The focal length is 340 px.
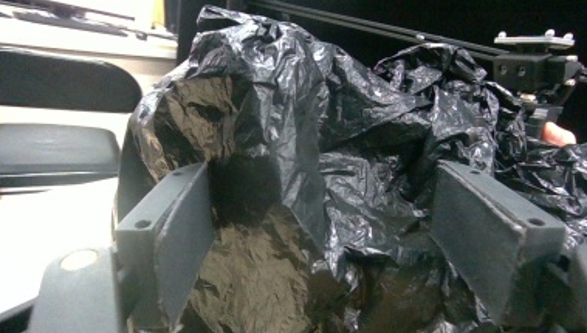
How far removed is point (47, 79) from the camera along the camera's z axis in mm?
876

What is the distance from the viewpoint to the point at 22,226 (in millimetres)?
436

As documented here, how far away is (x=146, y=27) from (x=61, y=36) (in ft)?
2.115

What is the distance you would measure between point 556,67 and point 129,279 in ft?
1.180

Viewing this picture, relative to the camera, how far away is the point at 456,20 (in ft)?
3.443

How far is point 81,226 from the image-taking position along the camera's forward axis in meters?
0.465

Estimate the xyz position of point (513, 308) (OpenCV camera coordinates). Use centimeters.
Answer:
(4.5, 2.9, 6.9)

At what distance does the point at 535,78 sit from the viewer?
29.0cm

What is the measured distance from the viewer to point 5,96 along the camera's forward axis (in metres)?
0.870

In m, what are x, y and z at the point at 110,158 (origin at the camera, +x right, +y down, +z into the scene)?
(-0.623, -0.027, 1.134)

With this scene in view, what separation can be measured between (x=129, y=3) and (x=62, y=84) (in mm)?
1057

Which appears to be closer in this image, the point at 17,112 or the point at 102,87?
the point at 102,87

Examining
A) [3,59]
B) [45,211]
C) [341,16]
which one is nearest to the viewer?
[45,211]

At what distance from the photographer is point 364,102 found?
12.1 centimetres

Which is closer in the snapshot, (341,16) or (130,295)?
(130,295)

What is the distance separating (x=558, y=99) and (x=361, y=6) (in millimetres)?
1072

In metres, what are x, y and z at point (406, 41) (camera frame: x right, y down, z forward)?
(0.369, -0.410, 1.093)

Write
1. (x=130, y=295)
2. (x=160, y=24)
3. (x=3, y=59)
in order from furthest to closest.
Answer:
(x=160, y=24)
(x=3, y=59)
(x=130, y=295)

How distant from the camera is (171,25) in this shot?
6.434ft

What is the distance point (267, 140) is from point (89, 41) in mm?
1682

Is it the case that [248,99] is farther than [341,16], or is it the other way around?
[341,16]

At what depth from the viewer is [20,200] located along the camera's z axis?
48.1 centimetres

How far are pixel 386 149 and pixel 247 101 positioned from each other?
0.061 meters
